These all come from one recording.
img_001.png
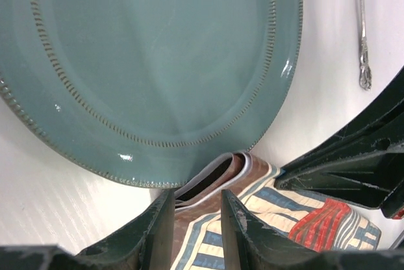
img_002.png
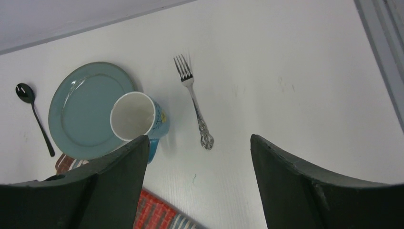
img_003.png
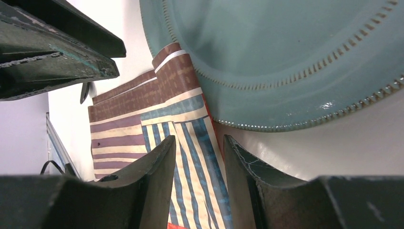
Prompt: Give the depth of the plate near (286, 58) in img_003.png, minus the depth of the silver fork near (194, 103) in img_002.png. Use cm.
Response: -29.7 cm

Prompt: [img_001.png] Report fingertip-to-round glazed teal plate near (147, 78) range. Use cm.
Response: 8.0 cm

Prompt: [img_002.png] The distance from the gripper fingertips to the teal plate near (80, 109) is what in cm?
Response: 42.3 cm

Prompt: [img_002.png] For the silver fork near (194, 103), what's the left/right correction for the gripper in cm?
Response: left 1.2 cm

